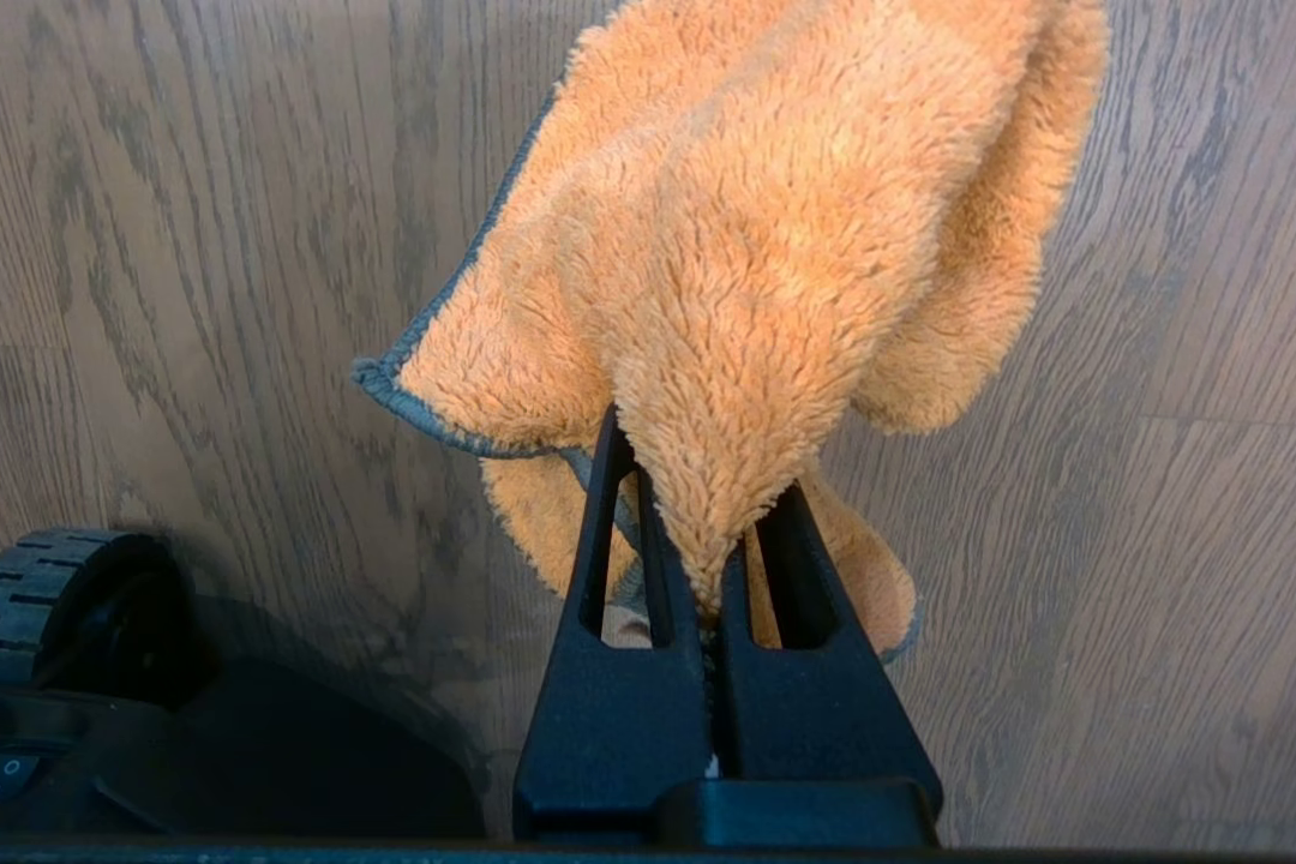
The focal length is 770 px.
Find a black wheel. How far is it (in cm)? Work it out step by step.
Pixel: (39, 610)
Opposite edges: (26, 536), (72, 660)
Apparent size = sqrt((72 - 26)^2 + (660 - 536)^2) = 132 px
True size ≈ 7.4 cm
Depth = focal length * true size / apparent size = 770 * 7.4 / 132 = 43.2 cm
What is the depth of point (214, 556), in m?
0.507
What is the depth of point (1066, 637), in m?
0.507
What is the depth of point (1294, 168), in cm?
39.5
